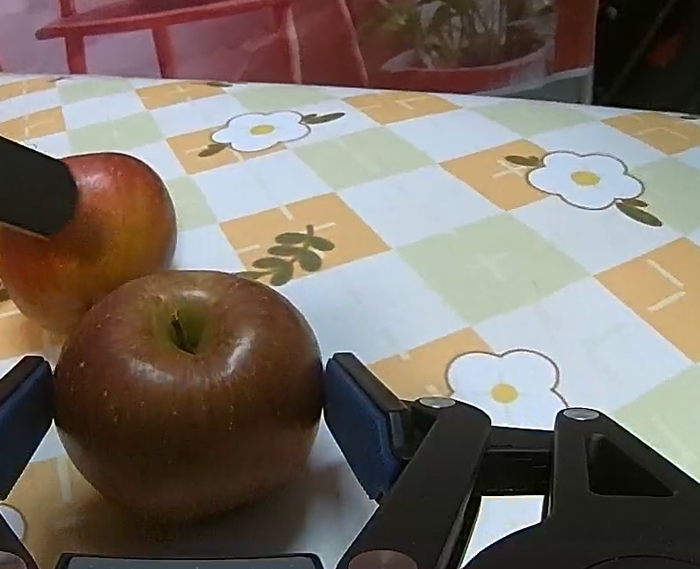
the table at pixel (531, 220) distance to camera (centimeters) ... 27.0
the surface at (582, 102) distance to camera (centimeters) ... 121.0
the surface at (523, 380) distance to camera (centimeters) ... 19.9
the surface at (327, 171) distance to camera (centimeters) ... 31.7
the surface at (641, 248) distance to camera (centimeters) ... 24.8
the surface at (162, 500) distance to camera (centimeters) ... 12.6
